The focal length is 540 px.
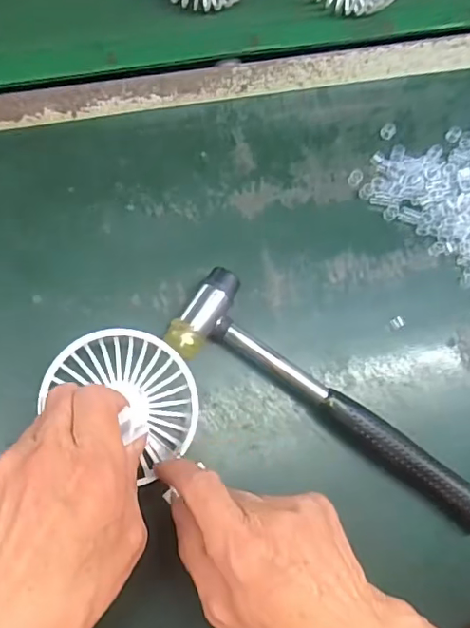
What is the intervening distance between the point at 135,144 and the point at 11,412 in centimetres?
19.6

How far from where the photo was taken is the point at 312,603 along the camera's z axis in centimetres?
23.1

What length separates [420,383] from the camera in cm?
37.3

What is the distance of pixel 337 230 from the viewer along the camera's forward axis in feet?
1.277

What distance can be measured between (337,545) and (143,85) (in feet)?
1.056

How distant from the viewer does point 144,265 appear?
35.3 centimetres

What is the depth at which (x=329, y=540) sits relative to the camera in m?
0.256

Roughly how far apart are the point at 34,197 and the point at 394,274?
246 mm

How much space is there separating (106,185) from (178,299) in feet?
0.294

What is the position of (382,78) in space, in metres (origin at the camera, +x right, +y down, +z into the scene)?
(0.105, -0.169, 0.430)

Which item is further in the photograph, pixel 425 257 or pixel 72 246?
pixel 425 257

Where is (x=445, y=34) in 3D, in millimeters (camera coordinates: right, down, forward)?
(155, -206, 451)

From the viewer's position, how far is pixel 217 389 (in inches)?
13.48

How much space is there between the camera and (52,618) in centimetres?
20.4

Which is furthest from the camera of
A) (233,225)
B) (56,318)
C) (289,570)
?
(233,225)

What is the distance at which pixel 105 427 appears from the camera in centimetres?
23.8

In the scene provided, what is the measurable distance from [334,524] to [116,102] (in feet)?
1.003

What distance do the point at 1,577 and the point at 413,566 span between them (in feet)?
0.839

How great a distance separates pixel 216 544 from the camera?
0.234 m

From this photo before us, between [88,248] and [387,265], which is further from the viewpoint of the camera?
[387,265]

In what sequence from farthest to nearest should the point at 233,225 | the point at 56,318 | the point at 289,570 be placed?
the point at 233,225 > the point at 56,318 > the point at 289,570

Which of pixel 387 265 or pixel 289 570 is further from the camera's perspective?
pixel 387 265

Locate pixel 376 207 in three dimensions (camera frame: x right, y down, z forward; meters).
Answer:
(0.097, -0.072, 0.398)
